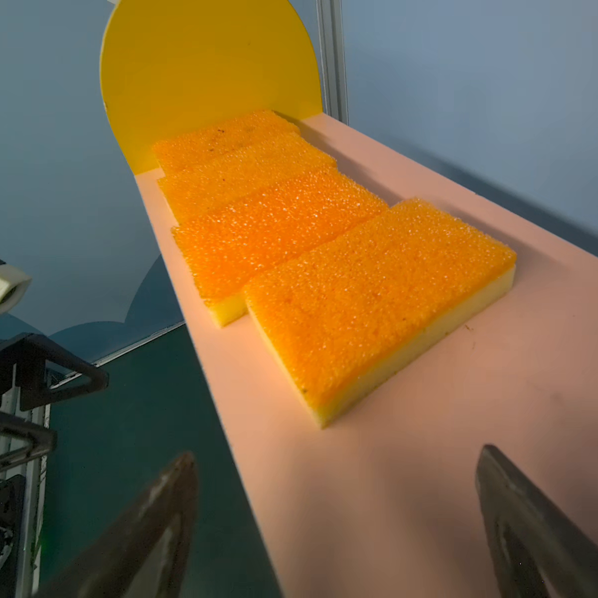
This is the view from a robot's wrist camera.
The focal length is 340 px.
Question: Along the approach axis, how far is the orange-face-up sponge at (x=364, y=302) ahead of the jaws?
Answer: 6.6 cm

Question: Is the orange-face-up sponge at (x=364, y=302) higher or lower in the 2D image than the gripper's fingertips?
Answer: Higher

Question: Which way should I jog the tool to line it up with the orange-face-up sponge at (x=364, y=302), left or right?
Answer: Right

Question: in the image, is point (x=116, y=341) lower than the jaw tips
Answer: No

